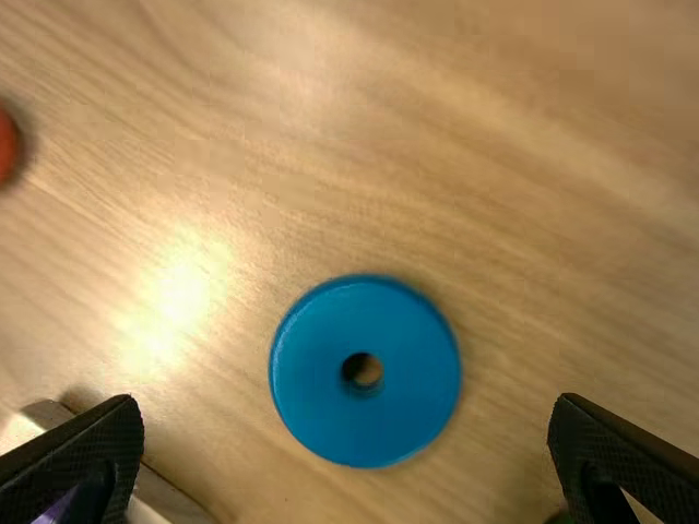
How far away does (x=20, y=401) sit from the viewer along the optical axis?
17.6 centimetres

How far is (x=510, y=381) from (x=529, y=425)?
0.017m

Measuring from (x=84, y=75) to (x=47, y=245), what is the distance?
0.073 metres

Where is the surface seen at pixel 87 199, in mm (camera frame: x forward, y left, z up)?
(175, 106, 27)

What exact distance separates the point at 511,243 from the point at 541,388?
55 millimetres

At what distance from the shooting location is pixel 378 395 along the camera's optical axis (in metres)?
0.142

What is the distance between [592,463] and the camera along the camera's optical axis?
78 mm

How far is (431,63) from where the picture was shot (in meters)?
0.162

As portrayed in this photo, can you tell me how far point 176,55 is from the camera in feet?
0.564

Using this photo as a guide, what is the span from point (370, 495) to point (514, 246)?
10.9 cm

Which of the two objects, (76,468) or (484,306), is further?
(484,306)

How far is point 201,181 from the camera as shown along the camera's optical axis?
0.557 ft

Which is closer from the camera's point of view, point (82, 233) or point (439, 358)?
point (439, 358)

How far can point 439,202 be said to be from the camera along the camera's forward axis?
161mm

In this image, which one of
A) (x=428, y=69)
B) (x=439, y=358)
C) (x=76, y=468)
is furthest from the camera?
(x=428, y=69)

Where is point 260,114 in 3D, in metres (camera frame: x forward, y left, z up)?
(0.168, 0.033, 0.060)

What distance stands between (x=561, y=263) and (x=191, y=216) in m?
0.144

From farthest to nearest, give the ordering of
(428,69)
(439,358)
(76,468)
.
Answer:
(428,69), (439,358), (76,468)

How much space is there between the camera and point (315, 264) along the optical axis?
16.5 centimetres

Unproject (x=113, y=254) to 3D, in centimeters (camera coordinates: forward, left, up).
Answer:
(17.3, 9.4, 0.4)

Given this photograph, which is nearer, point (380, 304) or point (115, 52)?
point (380, 304)

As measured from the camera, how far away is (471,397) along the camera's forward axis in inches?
6.23

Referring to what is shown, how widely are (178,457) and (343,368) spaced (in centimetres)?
7.7
